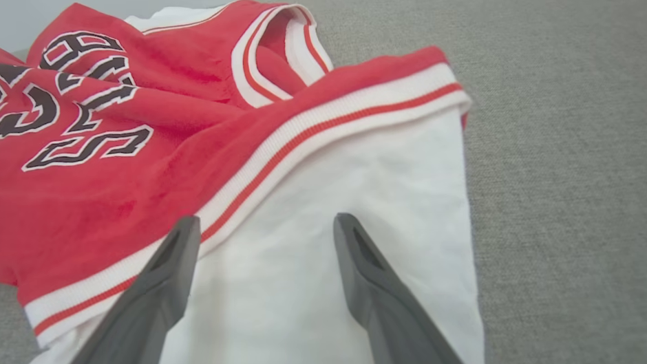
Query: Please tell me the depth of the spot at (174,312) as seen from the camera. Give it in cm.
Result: It's 7.9cm away.
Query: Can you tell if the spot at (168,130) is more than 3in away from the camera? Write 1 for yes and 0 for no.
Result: 1
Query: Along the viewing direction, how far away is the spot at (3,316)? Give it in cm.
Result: 11.3cm.
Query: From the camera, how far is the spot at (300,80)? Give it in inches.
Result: Estimated at 7.5in.
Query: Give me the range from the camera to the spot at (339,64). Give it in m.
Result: 0.214m, roughly.
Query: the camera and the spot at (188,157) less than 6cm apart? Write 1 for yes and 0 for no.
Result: 0
